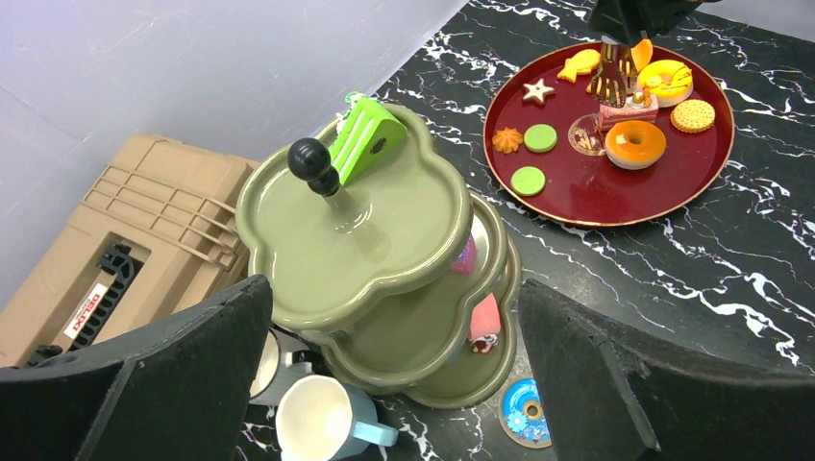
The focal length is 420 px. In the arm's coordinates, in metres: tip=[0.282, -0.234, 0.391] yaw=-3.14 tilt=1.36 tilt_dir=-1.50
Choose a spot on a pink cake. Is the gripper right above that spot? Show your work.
Pink cake: at (483, 322)
Going straight down, the gripper lands at: (486, 393)
Error right in the picture ≈ 0.007 m
Error up in the picture ≈ 0.070 m
Picture right, in the arm's axes = (cos(yaw), sin(yaw)) = (cos(-3.14), sin(-3.14)) = (-1.000, -0.002)
Picture up, in the arm's axes = (-sin(yaw), cos(yaw)) = (0.002, -1.000)
Move = error right × picture right + error up × picture up = 0.007 × (-1.000, -0.002) + 0.070 × (0.002, -1.000) = (-0.007, -0.070) m
Goal = tip + move = (0.282, -0.234) + (-0.007, -0.070) = (0.275, -0.304) m
Distance to move = √((-0.007)² + (-0.070)²) = 0.070 m
Lined up (within 0.02 m)? 0.070 ≥ 0.02, so no
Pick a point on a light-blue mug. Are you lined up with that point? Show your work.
Light-blue mug: at (321, 423)
Going straight down, the gripper lands at: (486, 393)
Error right in the picture ≈ -0.156 m
Error up in the picture ≈ -0.033 m
Picture right, in the arm's axes = (cos(yaw), sin(yaw)) = (cos(-3.14), sin(-3.14)) = (-1.000, -0.002)
Picture up, in the arm's axes = (-sin(yaw), cos(yaw)) = (0.002, -1.000)
Move = error right × picture right + error up × picture up = -0.156 × (-1.000, -0.002) + (-0.033) × (0.002, -1.000) = (0.156, 0.033) m
Goal = tip + move = (0.282, -0.234) + (0.156, 0.033) = (0.438, -0.201) m
Distance to move = √(0.156² + 0.033²) = 0.159 m
Lined up (within 0.02 m)? 0.159 ≥ 0.02, so no
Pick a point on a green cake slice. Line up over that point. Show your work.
Green cake slice: at (365, 138)
Going straight down, the gripper lands at: (486, 393)
Error right in the picture ≈ -0.054 m
Error up in the picture ≈ 0.160 m
Picture right, in the arm's axes = (cos(yaw), sin(yaw)) = (cos(-3.14), sin(-3.14)) = (-1.000, -0.002)
Picture up, in the arm's axes = (-sin(yaw), cos(yaw)) = (0.002, -1.000)
Move = error right × picture right + error up × picture up = -0.054 × (-1.000, -0.002) + 0.160 × (0.002, -1.000) = (0.054, -0.160) m
Goal = tip + move = (0.282, -0.234) + (0.054, -0.160) = (0.336, -0.394) m
Distance to move = √(0.054² + (-0.160)²) = 0.169 m
Lined up before the move (within 0.02 m)? 0.169 ≥ 0.02, so no
